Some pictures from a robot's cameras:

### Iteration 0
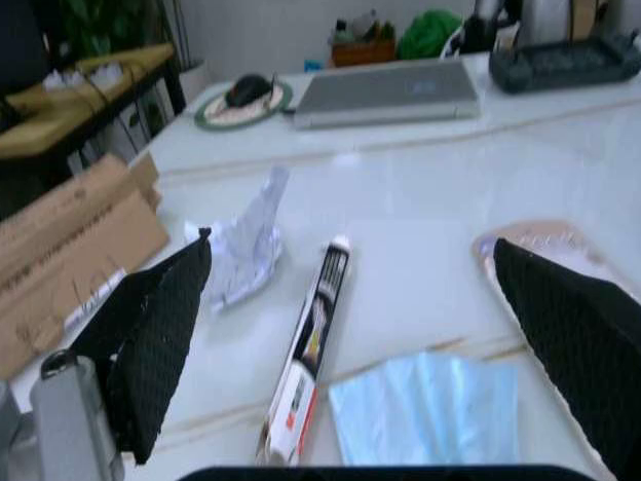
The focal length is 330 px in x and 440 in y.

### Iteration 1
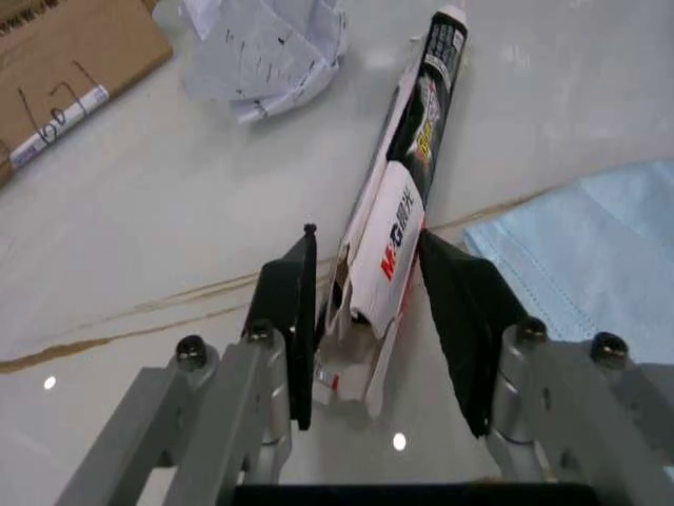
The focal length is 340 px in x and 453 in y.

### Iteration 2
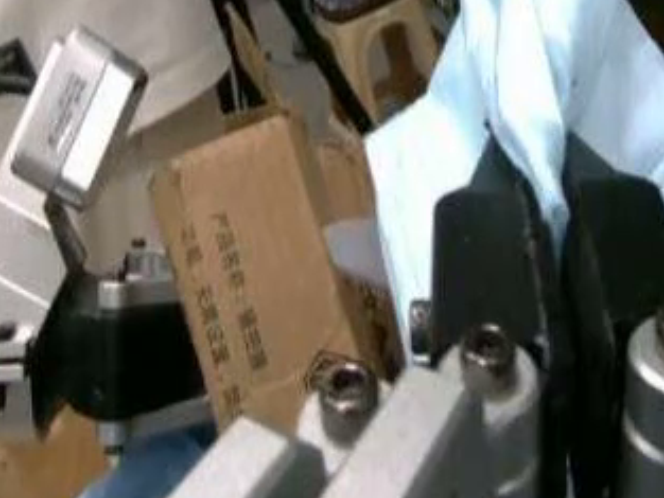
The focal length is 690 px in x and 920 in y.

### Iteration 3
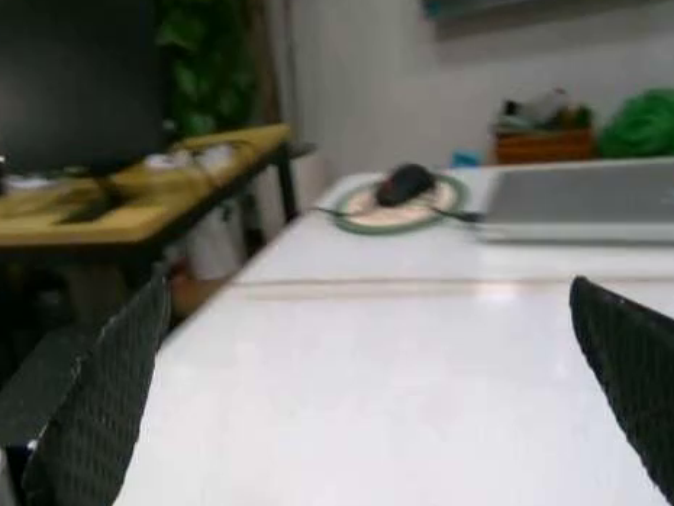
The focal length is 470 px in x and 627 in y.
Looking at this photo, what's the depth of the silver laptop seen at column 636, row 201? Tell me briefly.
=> Around 56.1 centimetres.
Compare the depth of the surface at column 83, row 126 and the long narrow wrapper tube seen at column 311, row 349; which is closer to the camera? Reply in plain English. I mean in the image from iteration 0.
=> Should be the long narrow wrapper tube seen at column 311, row 349.
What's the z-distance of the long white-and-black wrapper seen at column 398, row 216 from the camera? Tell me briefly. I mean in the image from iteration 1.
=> Its depth is about 14.3 centimetres.
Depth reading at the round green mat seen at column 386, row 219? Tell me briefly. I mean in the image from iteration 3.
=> I'd say 70.5 centimetres.
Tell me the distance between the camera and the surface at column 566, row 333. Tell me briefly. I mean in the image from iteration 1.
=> Approximately 11.6 centimetres.
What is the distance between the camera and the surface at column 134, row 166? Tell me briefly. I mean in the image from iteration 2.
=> Its depth is about 62.1 centimetres.
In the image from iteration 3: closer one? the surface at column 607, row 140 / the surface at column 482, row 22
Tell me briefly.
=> Going with the surface at column 607, row 140.
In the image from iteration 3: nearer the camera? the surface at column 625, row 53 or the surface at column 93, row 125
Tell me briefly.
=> That would be the surface at column 93, row 125.
